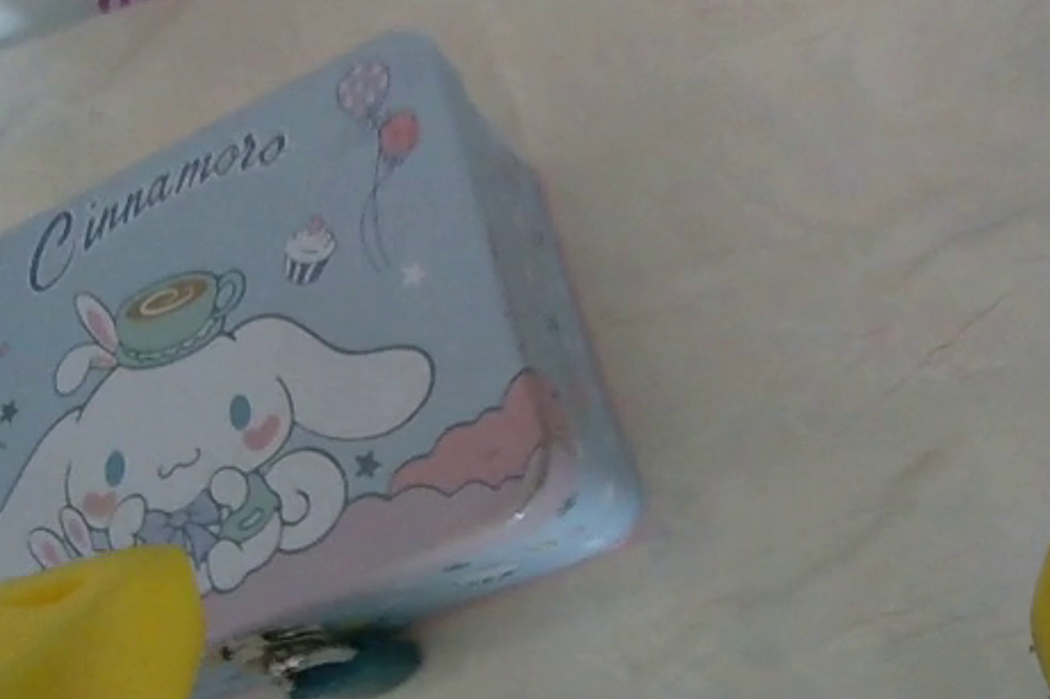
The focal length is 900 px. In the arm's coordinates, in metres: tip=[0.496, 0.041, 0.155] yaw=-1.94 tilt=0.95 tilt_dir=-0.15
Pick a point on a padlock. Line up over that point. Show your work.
Padlock: pixel (349, 661)
Going straight down, the gripper lands at: (789, 642)
Gap right in the picture ≈ -0.103 m
Gap up in the picture ≈ -0.002 m
Picture right, in the arm's axes = (cos(yaw), sin(yaw)) = (cos(-1.94), sin(-1.94)) = (-0.361, -0.933)
Picture up, in the arm's axes = (-sin(yaw), cos(yaw)) = (0.933, -0.361)
Move = gap right × picture right + gap up × picture up = -0.103 × (-0.361, -0.933) + (-0.002) × (0.933, -0.361) = (0.035, 0.097) m
Goal = tip + move = (0.496, 0.041) + (0.035, 0.097) = (0.531, 0.138) m
Length of the move = √(0.035² + 0.097²) = 0.103 m
Lined up to begin with (within 0.02 m)? 0.103 ≥ 0.02, so no
